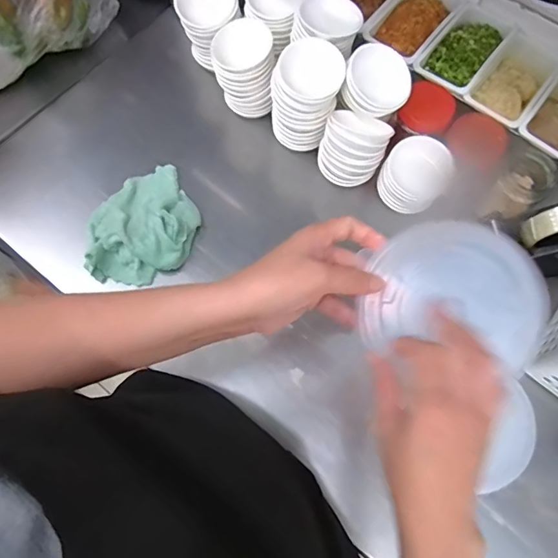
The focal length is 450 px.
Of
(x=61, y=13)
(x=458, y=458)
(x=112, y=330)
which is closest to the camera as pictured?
(x=458, y=458)

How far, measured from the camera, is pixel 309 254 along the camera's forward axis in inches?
12.58

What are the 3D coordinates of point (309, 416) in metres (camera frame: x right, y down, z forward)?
(0.047, 0.211, 0.688)

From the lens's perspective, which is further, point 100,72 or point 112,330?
point 100,72

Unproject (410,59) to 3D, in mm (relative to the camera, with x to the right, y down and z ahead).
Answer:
(160, -268, 548)

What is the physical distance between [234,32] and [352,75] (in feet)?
0.493

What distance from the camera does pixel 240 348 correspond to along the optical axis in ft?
2.147

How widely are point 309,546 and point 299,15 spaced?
1.737ft

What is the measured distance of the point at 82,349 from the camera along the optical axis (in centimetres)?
30.6

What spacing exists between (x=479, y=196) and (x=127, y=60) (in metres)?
0.529

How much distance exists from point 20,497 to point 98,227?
409 mm

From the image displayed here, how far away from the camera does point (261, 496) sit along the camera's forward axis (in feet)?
1.126

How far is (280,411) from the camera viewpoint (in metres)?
0.692

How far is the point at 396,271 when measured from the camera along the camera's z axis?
344 millimetres

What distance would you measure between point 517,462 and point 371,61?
44.2 centimetres

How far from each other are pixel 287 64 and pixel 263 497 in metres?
0.431

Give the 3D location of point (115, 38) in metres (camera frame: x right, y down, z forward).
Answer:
(-0.246, -0.363, 0.680)

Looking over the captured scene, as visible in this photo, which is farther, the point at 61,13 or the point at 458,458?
the point at 61,13

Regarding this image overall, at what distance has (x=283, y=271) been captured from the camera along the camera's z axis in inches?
12.37

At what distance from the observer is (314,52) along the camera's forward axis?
50.2cm

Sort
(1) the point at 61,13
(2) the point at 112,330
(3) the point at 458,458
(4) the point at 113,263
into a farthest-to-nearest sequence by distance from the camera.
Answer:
1. (1) the point at 61,13
2. (4) the point at 113,263
3. (2) the point at 112,330
4. (3) the point at 458,458

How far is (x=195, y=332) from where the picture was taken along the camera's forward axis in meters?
0.319

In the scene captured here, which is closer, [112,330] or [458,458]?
[458,458]
